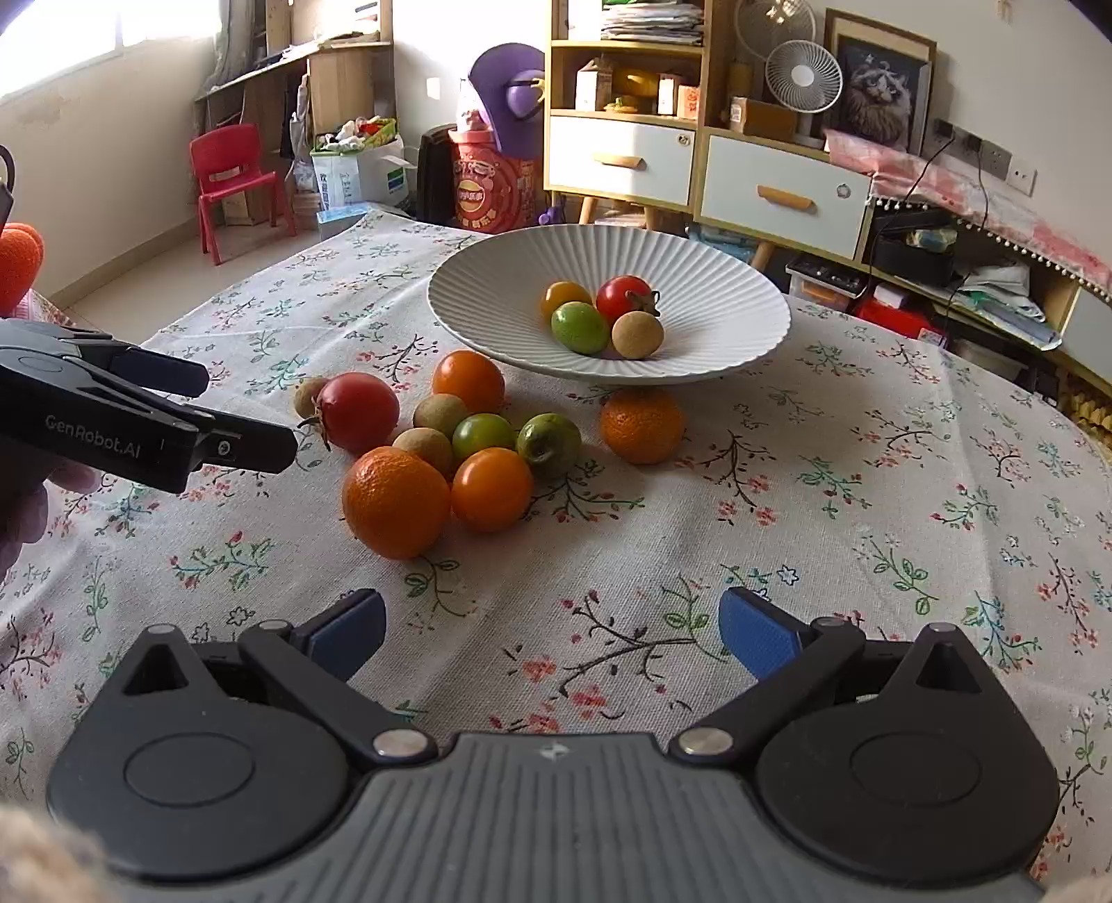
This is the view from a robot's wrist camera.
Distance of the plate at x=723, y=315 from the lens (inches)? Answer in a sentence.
Relative to the camera, the plate at x=723, y=315 sits at a depth of 11 inches.
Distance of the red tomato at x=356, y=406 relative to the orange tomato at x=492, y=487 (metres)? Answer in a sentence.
The real-world distance between the orange tomato at x=492, y=487 and the red tomato at x=356, y=406 is approximately 0.08 metres.
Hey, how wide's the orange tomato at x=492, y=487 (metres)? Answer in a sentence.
A grasp on the orange tomato at x=492, y=487 requires a jaw opening of about 0.03 metres.
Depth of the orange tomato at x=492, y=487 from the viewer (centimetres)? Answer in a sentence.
The z-distance from the camera to the orange tomato at x=492, y=487 is 19 centimetres.
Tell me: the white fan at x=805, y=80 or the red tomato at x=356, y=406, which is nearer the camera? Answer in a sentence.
Looking at the white fan at x=805, y=80 and the red tomato at x=356, y=406, the camera sits closer to the red tomato.
